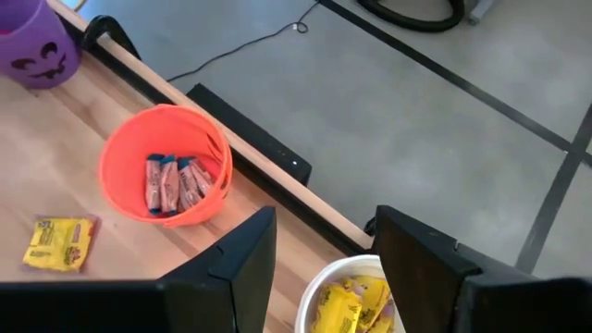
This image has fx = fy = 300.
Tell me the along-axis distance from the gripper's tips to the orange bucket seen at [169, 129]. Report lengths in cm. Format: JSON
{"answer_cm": 30.0}

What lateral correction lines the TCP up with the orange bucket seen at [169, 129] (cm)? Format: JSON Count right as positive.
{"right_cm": -19.0}

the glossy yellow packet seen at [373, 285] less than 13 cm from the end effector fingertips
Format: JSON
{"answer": false}

